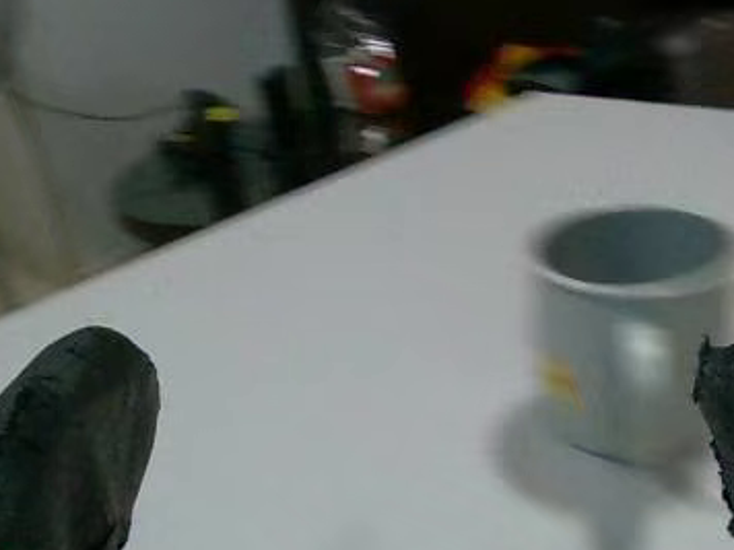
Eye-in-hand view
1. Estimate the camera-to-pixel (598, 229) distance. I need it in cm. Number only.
35.7
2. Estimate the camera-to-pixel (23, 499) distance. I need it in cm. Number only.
6.8
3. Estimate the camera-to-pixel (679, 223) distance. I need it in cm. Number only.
34.7
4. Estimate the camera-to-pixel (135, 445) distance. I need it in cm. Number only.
9.3
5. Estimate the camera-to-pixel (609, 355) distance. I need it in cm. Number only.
31.2
